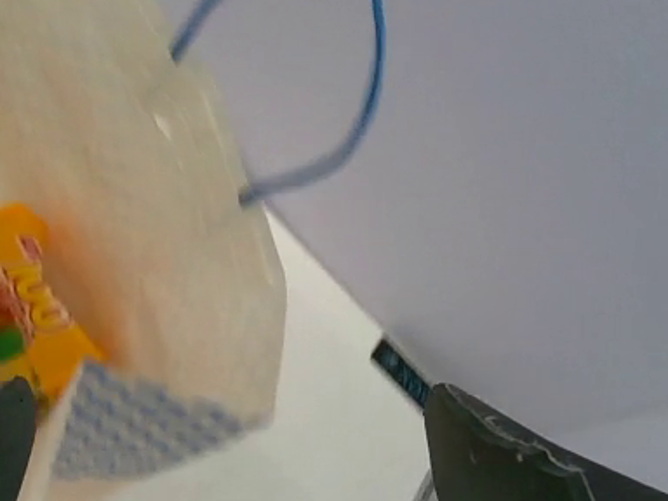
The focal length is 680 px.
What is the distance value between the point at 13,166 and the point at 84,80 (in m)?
0.124

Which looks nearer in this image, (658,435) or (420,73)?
(420,73)

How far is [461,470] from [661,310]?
1.543 ft

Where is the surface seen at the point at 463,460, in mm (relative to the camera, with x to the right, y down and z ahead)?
(24, 38, 124)

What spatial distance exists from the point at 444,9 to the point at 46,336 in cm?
33.6

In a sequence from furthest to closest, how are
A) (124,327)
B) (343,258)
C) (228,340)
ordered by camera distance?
(343,258) → (124,327) → (228,340)

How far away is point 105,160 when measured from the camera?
0.398m

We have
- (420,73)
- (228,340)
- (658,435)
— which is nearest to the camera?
(228,340)

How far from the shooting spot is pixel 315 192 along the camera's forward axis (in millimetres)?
636

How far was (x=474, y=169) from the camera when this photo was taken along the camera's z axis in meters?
0.545

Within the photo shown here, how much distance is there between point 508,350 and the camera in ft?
2.101

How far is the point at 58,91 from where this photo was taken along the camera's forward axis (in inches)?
15.12

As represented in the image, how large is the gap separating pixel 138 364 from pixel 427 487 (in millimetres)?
353

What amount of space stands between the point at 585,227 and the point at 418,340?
21.7 cm

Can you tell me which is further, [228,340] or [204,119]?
[228,340]

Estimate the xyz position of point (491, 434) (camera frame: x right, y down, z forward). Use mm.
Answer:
(25, 30, 112)

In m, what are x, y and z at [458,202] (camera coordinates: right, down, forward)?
(0.098, -0.037, 0.570)

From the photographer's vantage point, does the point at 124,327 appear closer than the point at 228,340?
No

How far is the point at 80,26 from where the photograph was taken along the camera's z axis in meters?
0.344

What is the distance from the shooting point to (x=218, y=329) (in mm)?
376

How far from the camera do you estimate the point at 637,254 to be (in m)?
0.522

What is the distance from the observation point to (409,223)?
60.6cm

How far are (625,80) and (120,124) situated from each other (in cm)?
31.0
